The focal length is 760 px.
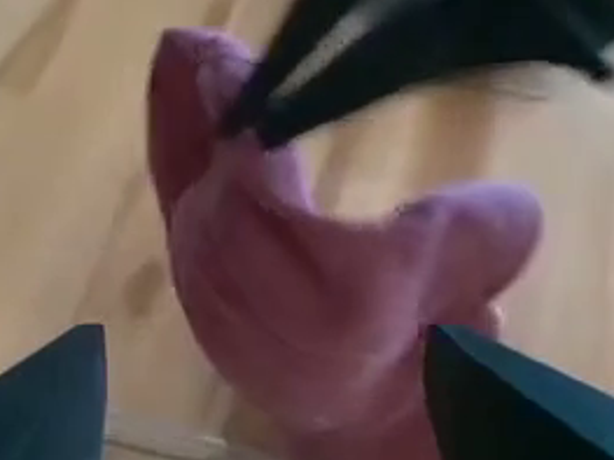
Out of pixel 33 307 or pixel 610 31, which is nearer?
pixel 610 31

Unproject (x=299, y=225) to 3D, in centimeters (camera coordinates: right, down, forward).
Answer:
(-0.2, -0.1, 17.4)

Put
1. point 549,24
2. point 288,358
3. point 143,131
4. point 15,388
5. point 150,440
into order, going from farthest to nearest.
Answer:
point 143,131 > point 150,440 > point 288,358 > point 549,24 > point 15,388

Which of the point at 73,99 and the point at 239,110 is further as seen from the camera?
the point at 73,99

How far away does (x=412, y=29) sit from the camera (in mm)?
154

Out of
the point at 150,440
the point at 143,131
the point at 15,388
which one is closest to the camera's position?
the point at 15,388

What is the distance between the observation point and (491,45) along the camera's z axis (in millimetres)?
151

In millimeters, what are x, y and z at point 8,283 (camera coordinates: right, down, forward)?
(-164, 30, 396)

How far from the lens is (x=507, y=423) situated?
8.7cm

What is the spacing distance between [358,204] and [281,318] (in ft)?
0.803

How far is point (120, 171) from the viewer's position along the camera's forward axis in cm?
43.0

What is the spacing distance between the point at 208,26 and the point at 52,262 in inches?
7.25

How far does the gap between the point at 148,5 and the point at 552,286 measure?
299 millimetres

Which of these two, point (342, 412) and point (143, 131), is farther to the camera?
point (143, 131)

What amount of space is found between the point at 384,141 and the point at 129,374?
197mm

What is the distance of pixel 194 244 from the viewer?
0.187 m

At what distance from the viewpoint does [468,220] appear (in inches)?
7.24

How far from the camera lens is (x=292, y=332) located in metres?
0.192

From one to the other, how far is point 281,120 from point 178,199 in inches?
1.56

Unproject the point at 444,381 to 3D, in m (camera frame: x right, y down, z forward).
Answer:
(0.017, 0.020, 0.101)

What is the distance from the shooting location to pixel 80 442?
0.282 feet

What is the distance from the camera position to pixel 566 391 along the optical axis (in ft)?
0.282

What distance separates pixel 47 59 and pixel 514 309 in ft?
1.029
